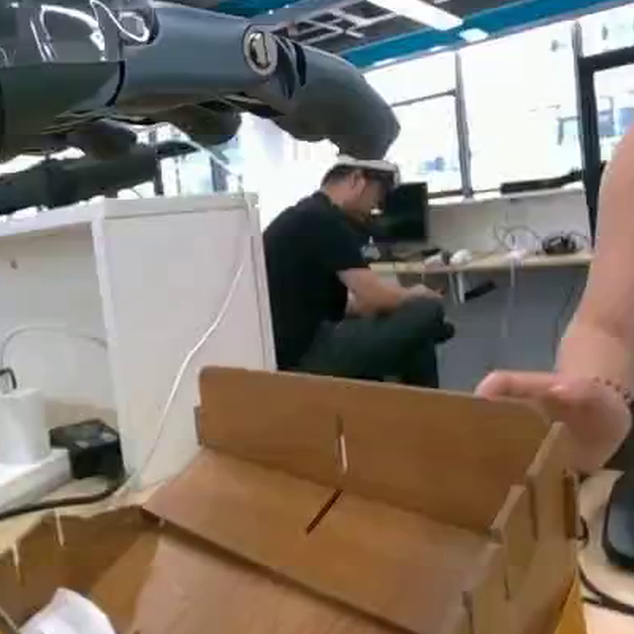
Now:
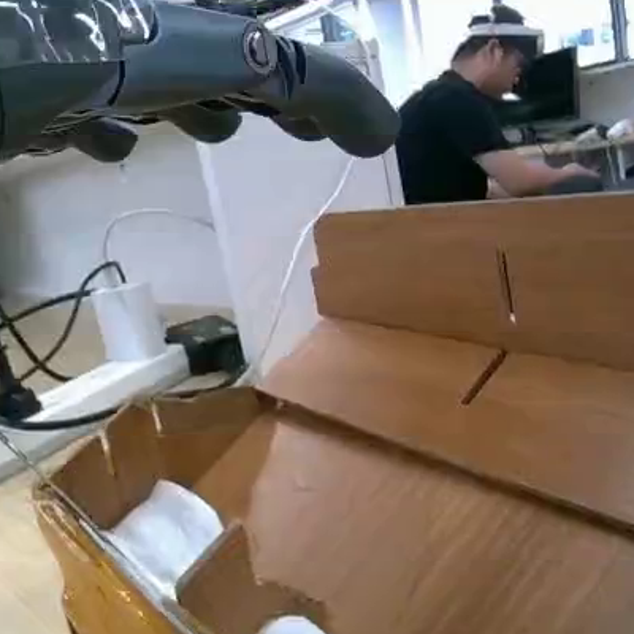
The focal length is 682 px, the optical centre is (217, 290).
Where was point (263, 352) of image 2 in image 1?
[145, 466]
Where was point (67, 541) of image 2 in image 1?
out of view
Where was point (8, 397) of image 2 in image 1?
out of view
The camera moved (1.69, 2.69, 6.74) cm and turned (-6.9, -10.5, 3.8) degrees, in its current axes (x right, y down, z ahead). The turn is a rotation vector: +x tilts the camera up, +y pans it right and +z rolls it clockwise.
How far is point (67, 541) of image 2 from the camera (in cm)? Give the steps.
In image 1: out of view, so can't triangulate
Depth ≈ 21.2 cm
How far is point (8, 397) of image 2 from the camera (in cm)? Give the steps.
In image 1: out of view, so can't triangulate
Depth ≈ 48.8 cm
